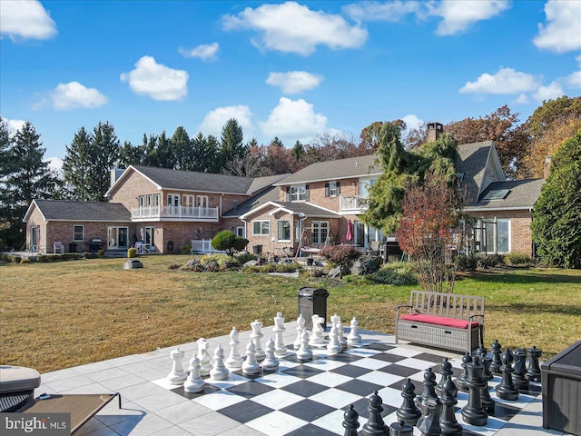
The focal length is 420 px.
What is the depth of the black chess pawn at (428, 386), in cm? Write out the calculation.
Endpoints: (427, 368), (428, 399)
Physical span ~ 31.7 cm
Span in the image = sqrt((428 - 427)**2 + (399 - 368)**2) = 31 px
Depth = focal length * physical span / span in the image = 420 * 31.7 / 31 = 429.5 cm
